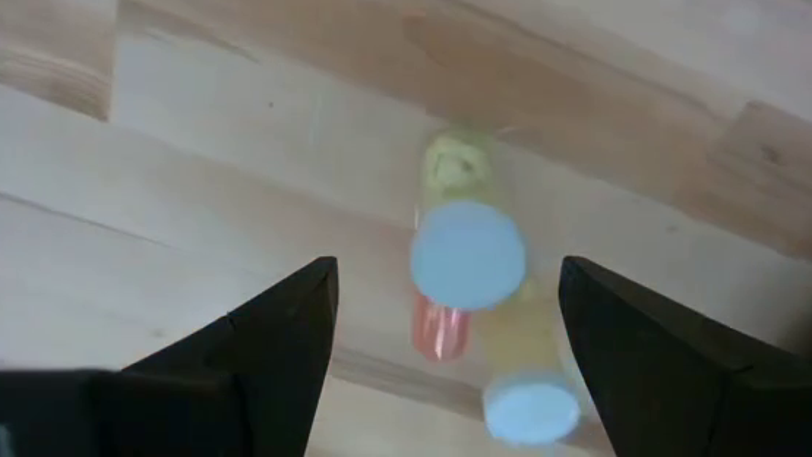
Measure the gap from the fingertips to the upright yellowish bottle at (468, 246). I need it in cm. 0.8 centimetres
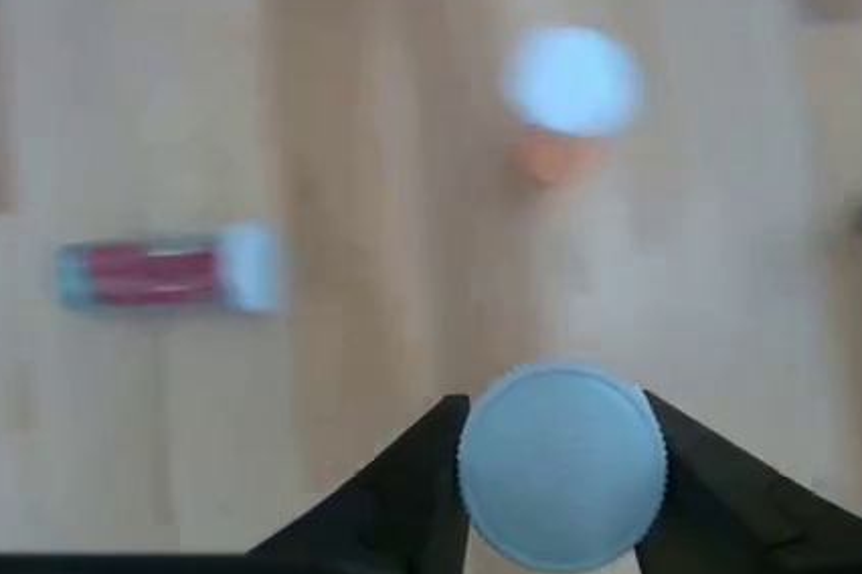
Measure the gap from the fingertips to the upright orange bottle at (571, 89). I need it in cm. 8.3 centimetres
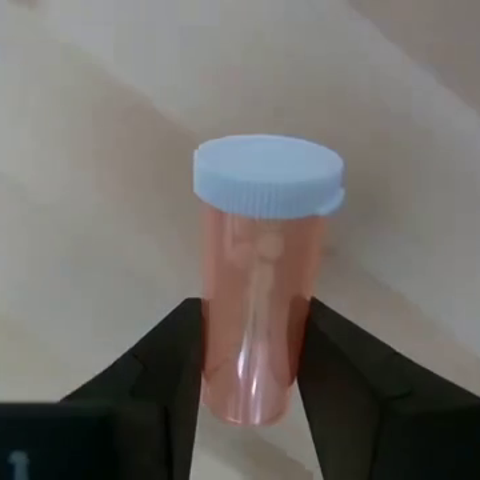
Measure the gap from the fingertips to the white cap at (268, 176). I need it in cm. 4.8 centimetres
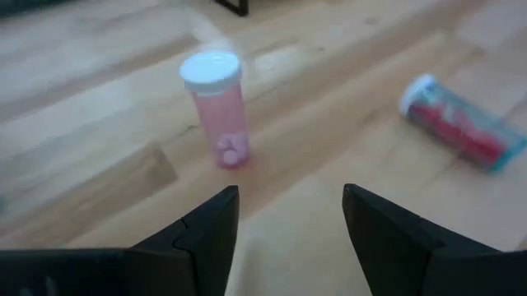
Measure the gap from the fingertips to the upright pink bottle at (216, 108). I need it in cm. 5.1 centimetres
